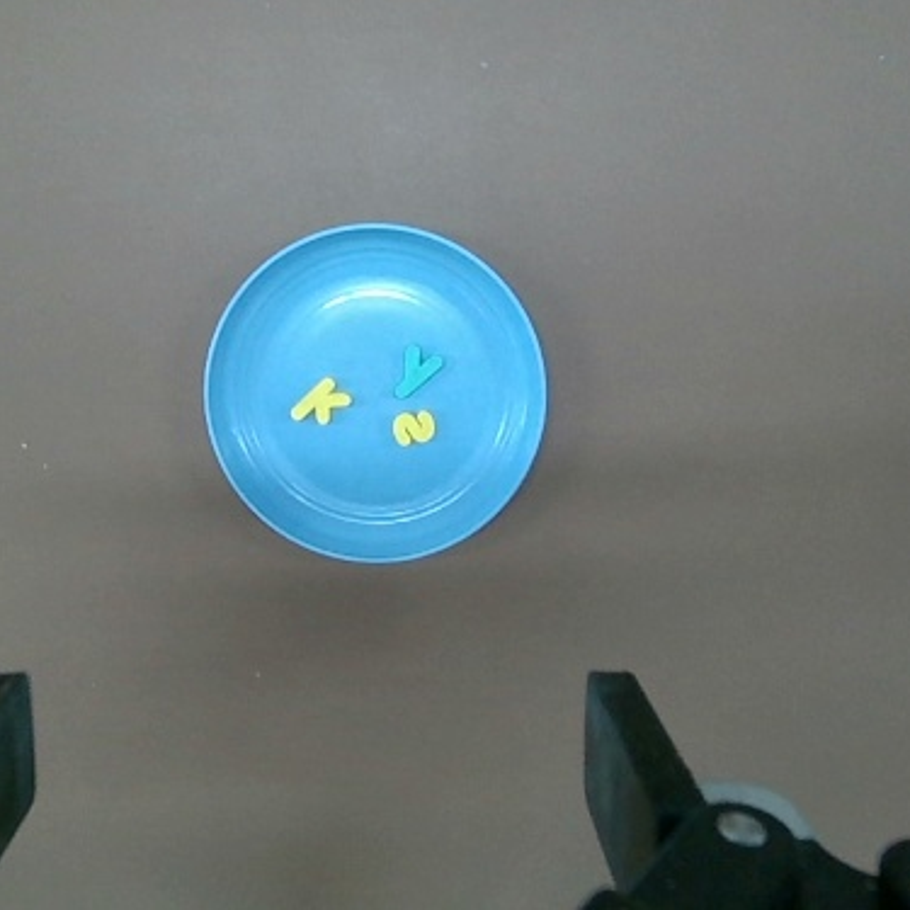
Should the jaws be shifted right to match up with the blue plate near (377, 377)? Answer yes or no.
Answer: yes
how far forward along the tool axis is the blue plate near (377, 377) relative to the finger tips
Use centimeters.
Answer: Close to 39.7 cm.
